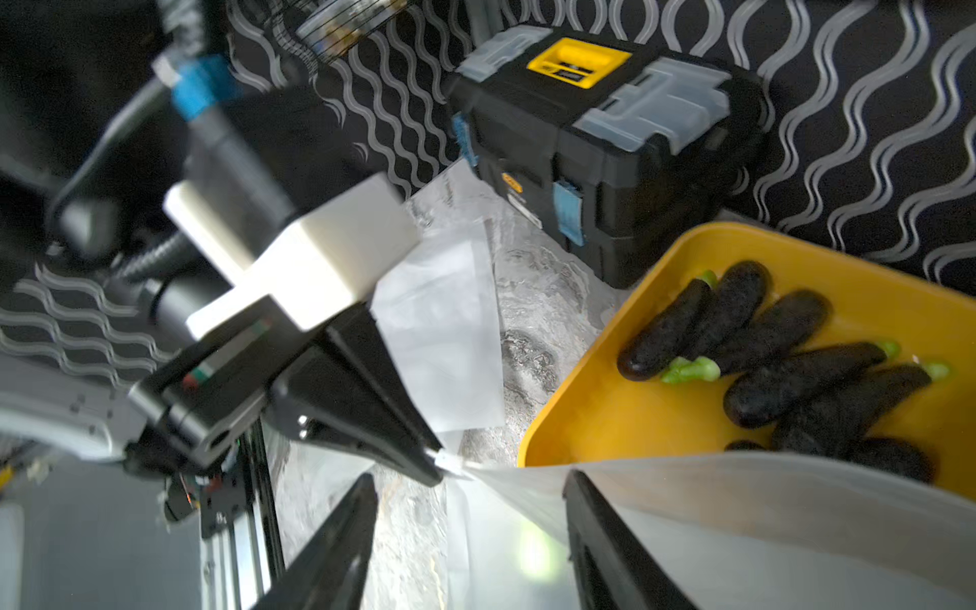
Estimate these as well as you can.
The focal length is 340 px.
Looking at this image, would you say the yellow plastic tray at (608,418) sits more than 20cm from the gripper's fingertips in a direct line? Write 1 for yes and 0 for no.
1
In the picture, would the eggplant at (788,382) be moved right or left to get to the yellow plastic tray at (608,418)?
Left
Would advancing the gripper 9cm along its pointing direction carry the fingertips beyond the point level with the eggplant? Write 1 for yes and 0 for no.
0
